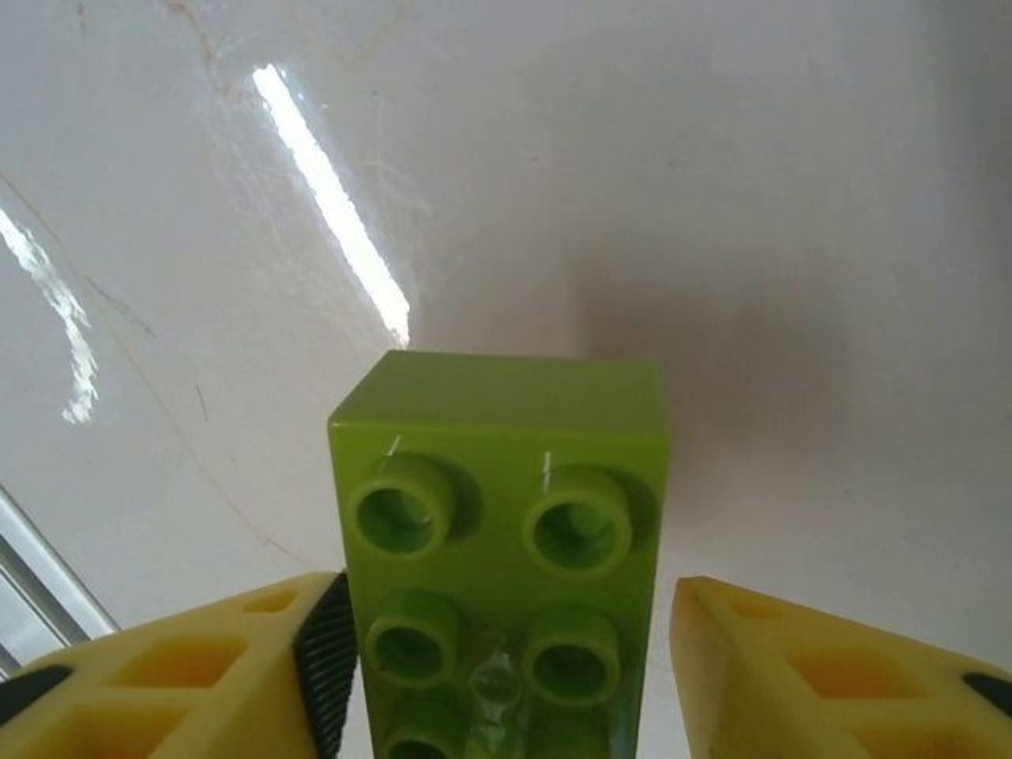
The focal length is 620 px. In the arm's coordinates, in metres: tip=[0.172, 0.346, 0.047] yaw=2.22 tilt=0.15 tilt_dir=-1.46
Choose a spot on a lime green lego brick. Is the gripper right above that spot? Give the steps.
Lime green lego brick: pixel (500, 481)
Going straight down, the gripper lands at: (511, 601)
Error right in the image ≈ 0.001 m
Error up in the image ≈ 0.032 m
Image right, in the arm's axes = (cos(yaw), sin(yaw)) = (cos(2.22), sin(2.22)) = (-0.605, 0.797)
Image up, in the arm's axes = (-sin(yaw), cos(yaw)) = (-0.797, -0.605)
Move = error right × image right + error up × image up = 0.001 × (-0.605, 0.797) + 0.032 × (-0.797, -0.605) = (-0.026, -0.019) m
Target = tip + move = (0.172, 0.346) + (-0.026, -0.019) = (0.146, 0.327) m
Length of the move = √((-0.026)² + (-0.019)²) = 0.032 m
Lined up (within 0.02 m)? 0.032 ≥ 0.02, so no
